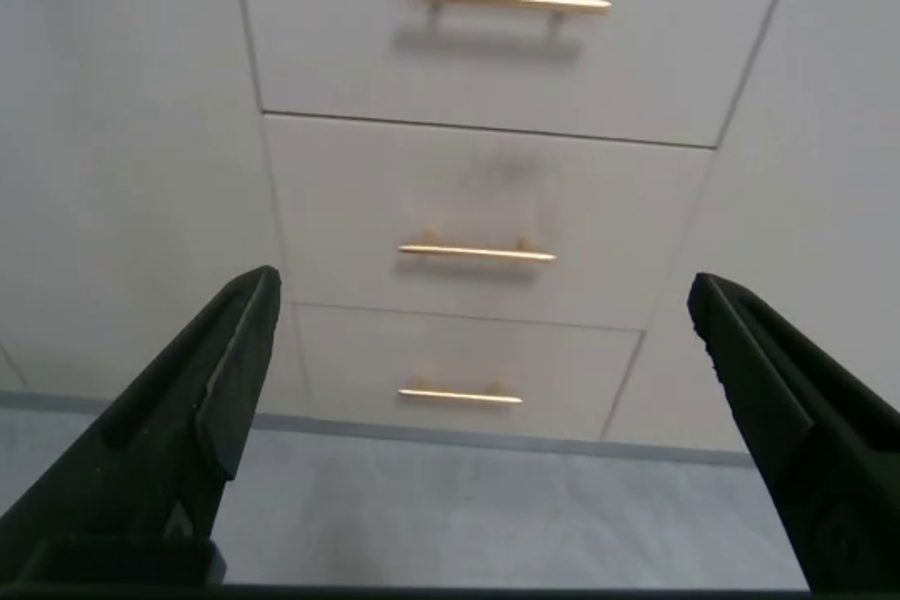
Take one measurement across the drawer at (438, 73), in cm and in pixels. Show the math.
True size ≈ 34.8 cm
Endpoints: (259, 73), (740, 73)
Apparent size = 740 − 259 = 481 px
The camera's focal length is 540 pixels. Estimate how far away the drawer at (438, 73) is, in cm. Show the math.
Depth = focal length × true size / apparent size = 540 × 34.8 / 481 = 39.1 cm
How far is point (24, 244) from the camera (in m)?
0.525
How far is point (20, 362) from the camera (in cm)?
64.7
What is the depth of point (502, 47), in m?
0.379
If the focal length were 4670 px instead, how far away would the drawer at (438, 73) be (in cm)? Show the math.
Depth = focal length × true size / apparent size = 4670 × 34.8 / 481 = 337.9 cm
